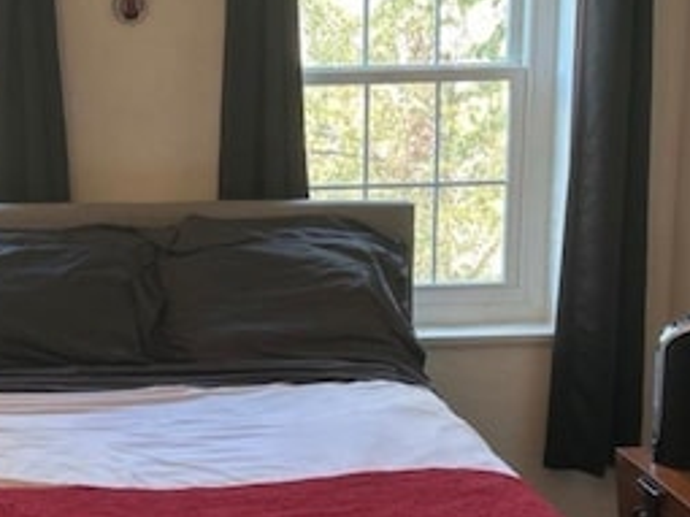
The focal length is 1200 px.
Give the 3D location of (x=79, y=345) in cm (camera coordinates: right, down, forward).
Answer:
(-66, 22, 294)

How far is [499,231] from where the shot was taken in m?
3.84

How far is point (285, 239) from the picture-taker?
3.22 meters

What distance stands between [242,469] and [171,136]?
1.40 meters

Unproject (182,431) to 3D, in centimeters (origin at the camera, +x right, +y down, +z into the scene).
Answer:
(-35, 37, 254)

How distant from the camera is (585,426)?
12.0ft

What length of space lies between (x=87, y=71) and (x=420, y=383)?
131cm

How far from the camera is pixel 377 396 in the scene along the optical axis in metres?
2.78

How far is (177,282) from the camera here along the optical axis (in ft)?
10.2

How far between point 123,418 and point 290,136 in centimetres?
112

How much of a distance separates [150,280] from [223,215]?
1.10 ft

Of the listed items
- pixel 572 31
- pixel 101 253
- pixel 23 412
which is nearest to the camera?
pixel 23 412

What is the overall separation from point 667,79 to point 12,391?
209 centimetres

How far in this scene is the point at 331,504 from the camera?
2.16 m

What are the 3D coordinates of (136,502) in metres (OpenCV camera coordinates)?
(-0.38, 0.44, 2.15)

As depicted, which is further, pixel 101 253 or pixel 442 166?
pixel 442 166

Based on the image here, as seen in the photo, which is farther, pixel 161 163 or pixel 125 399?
pixel 161 163

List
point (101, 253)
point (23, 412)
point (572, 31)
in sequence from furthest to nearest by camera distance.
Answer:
point (572, 31) > point (101, 253) > point (23, 412)

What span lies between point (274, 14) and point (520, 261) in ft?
3.69

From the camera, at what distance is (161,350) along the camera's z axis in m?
3.02

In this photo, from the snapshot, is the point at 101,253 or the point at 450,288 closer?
the point at 101,253

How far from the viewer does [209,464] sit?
7.75ft

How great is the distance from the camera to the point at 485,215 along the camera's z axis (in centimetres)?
383
